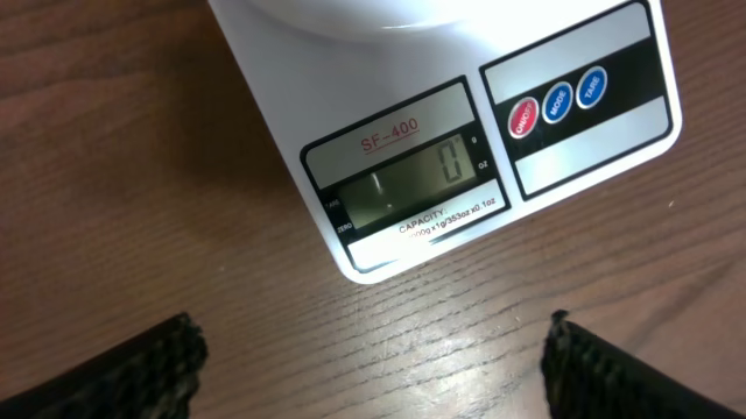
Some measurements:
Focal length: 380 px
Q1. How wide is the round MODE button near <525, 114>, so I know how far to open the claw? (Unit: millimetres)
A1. 12 millimetres

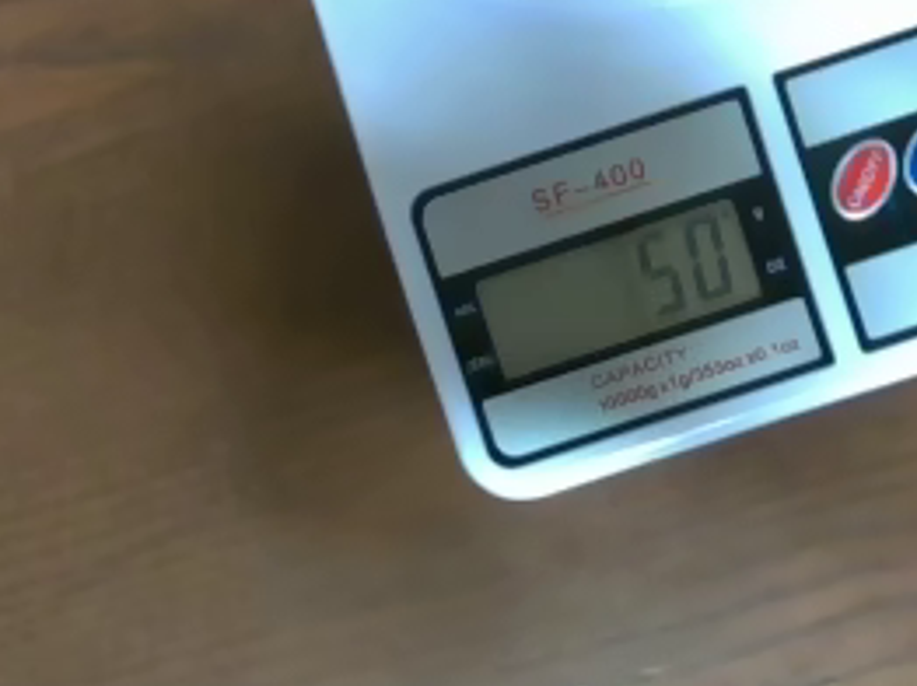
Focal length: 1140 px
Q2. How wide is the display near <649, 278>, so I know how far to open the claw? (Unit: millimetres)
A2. 19 millimetres

